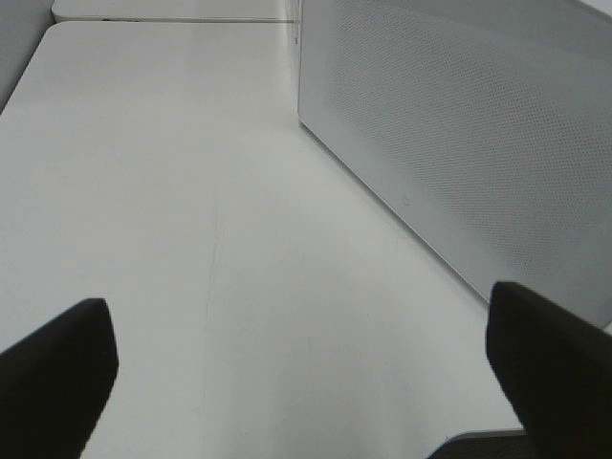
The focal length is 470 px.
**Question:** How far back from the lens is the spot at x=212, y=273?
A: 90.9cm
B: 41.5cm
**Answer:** B

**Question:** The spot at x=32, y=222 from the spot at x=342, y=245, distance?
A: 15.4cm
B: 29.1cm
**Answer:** B

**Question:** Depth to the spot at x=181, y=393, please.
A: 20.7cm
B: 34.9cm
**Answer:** B

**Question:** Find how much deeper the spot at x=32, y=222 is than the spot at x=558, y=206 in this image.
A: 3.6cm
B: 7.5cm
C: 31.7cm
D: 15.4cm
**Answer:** D

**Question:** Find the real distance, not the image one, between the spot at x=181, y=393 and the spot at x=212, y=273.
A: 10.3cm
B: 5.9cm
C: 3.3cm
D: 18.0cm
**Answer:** A

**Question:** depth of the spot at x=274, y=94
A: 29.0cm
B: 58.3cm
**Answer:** B

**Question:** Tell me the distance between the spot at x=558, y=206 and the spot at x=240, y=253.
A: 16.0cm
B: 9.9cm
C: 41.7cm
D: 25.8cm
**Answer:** D

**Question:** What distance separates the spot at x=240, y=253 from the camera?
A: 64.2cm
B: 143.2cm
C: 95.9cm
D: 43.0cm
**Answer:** D

